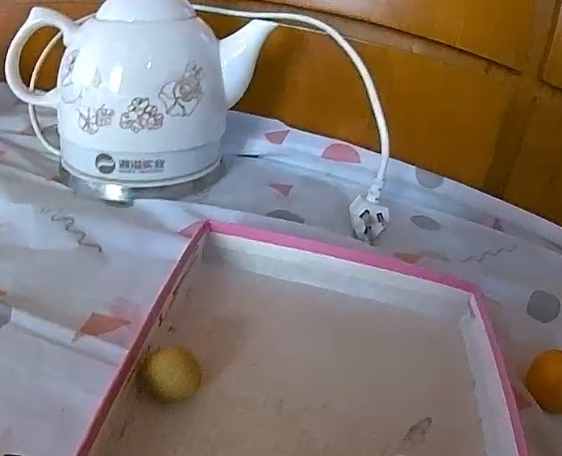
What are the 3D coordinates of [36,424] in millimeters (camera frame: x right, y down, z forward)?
(-111, 87, 193)

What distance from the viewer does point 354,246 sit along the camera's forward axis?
356 mm

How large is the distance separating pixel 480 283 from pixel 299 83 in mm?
274

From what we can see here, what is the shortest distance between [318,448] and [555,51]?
1.455ft

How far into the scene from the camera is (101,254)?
0.314 m

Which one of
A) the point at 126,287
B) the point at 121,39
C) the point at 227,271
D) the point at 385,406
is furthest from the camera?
the point at 121,39

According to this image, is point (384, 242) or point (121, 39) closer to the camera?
point (121, 39)

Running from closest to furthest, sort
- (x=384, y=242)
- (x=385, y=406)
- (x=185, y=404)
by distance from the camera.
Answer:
1. (x=185, y=404)
2. (x=385, y=406)
3. (x=384, y=242)

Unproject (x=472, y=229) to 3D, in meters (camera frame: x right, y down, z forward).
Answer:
(0.189, -0.005, 0.464)

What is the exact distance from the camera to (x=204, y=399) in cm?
22.3

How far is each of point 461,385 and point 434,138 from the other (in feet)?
0.989

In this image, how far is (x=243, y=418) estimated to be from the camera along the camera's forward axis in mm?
217

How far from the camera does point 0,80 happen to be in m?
0.580

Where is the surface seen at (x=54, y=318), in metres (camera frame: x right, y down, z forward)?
(-0.127, 0.049, 0.255)

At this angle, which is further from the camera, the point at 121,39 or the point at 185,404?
the point at 121,39

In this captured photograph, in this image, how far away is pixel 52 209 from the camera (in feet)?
1.141

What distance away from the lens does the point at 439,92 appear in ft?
1.571

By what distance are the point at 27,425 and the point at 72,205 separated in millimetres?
207

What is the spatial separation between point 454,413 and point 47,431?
0.690ft

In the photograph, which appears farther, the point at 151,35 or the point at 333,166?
the point at 333,166

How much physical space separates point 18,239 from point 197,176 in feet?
0.531

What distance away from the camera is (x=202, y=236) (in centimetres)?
31.0

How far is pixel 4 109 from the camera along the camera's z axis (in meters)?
0.537
